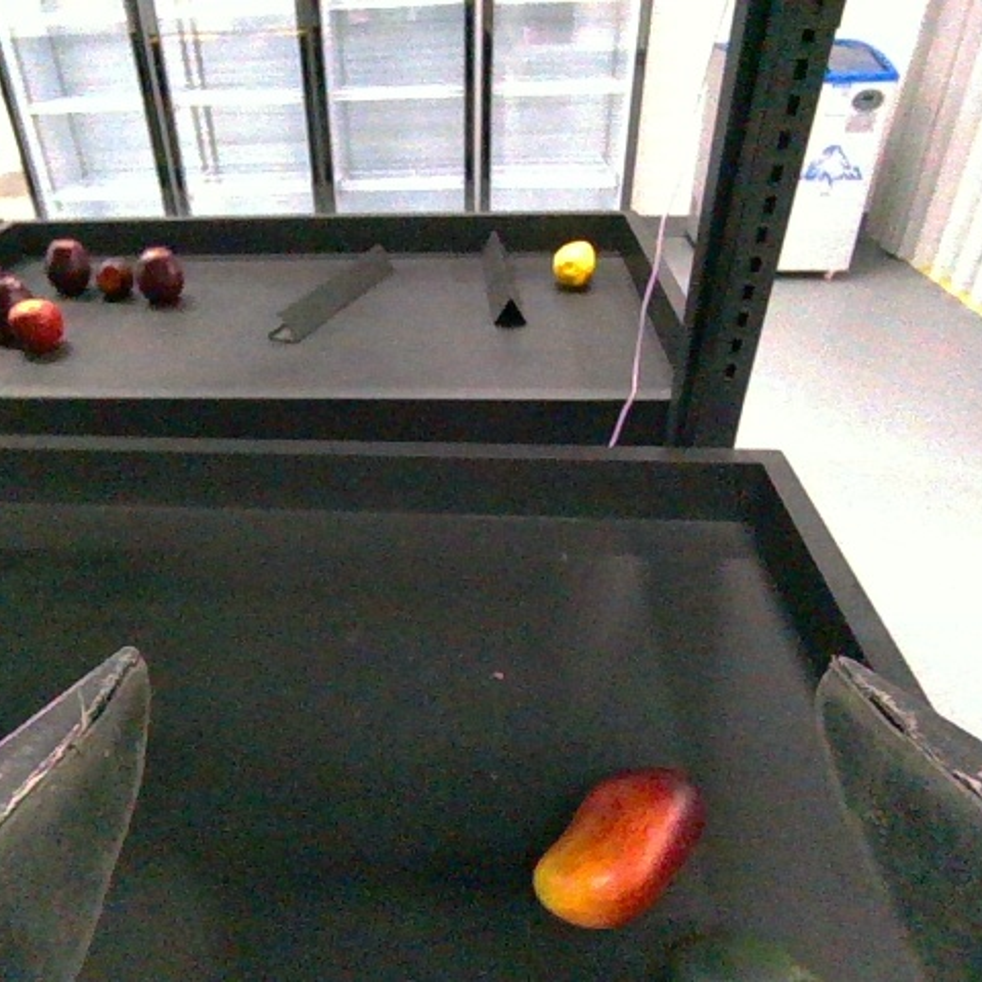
1. What move do the gripper fingers need, in their own frame, to reach the mango? A rough figure will do.
4 inches to the right, 13 inches down, 9 inches forward
